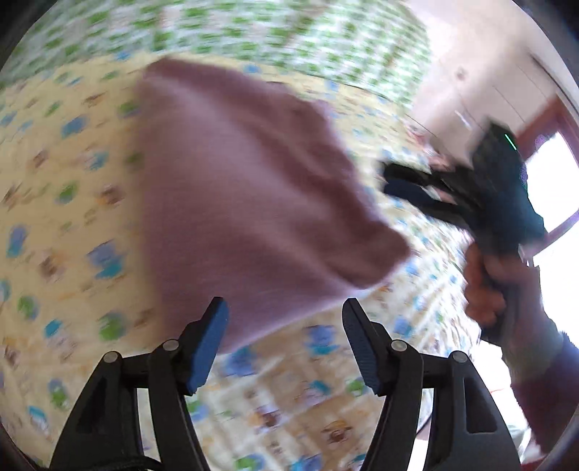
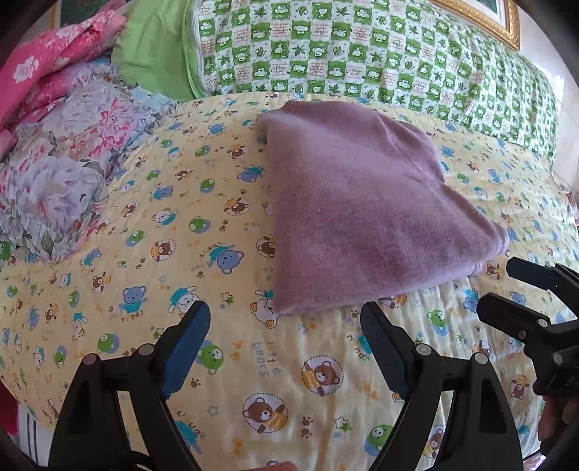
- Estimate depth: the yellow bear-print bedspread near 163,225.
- 26.2cm
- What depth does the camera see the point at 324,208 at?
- 19.0cm
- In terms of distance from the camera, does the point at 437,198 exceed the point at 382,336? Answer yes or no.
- yes
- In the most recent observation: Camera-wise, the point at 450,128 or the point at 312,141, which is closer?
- the point at 312,141
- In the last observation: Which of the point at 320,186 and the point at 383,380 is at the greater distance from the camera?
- the point at 320,186
